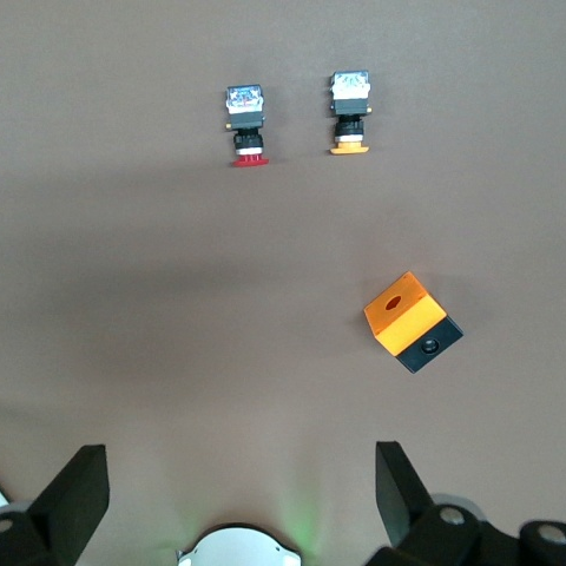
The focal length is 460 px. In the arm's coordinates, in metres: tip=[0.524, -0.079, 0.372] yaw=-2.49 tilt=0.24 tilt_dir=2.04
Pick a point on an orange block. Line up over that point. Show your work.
Orange block: pixel (403, 313)
Where the gripper would land: (273, 222)
Gap right in the picture ≈ 0.139 m
Gap up in the picture ≈ -0.082 m
Picture right, in the arm's axes = (cos(yaw), sin(yaw)) = (cos(-2.49), sin(-2.49)) = (-0.795, -0.606)
Picture up, in the arm's axes = (-sin(yaw), cos(yaw)) = (0.606, -0.795)
Move = gap right × picture right + gap up × picture up = 0.139 × (-0.795, -0.606) + (-0.082) × (0.606, -0.795) = (-0.160, -0.019) m
New position = tip + move = (0.524, -0.079) + (-0.160, -0.019) = (0.364, -0.098) m
Distance to move = √((-0.160)² + (-0.019)²) = 0.161 m
Lined up before the move (within 0.02 m)? 0.161 ≥ 0.02, so no
